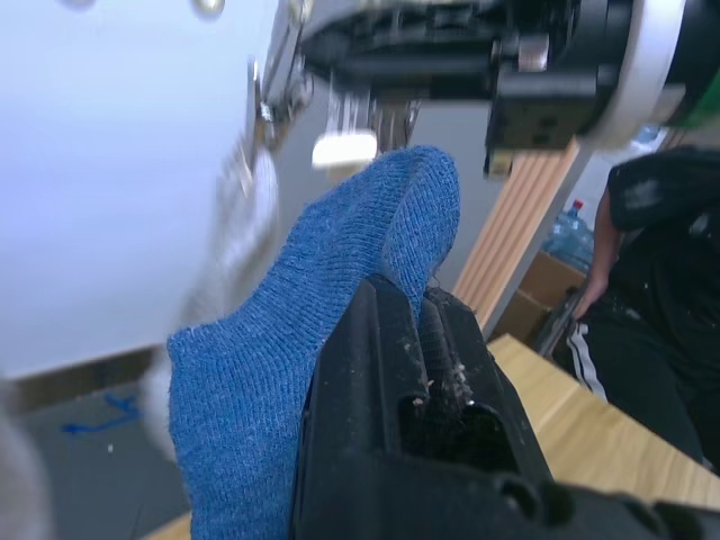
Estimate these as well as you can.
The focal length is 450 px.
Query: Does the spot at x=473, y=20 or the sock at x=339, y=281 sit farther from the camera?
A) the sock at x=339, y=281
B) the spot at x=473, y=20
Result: B) the spot at x=473, y=20
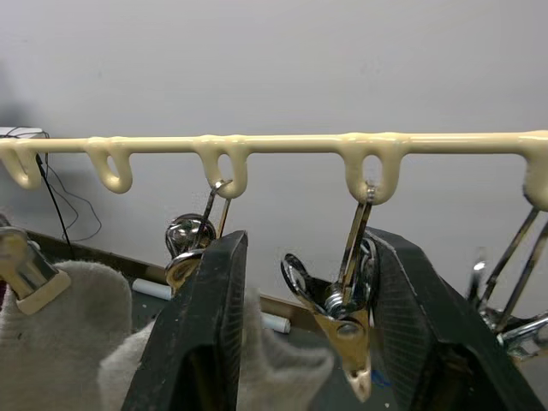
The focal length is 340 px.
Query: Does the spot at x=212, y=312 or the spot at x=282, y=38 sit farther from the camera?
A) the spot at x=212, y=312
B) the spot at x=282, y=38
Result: B) the spot at x=282, y=38
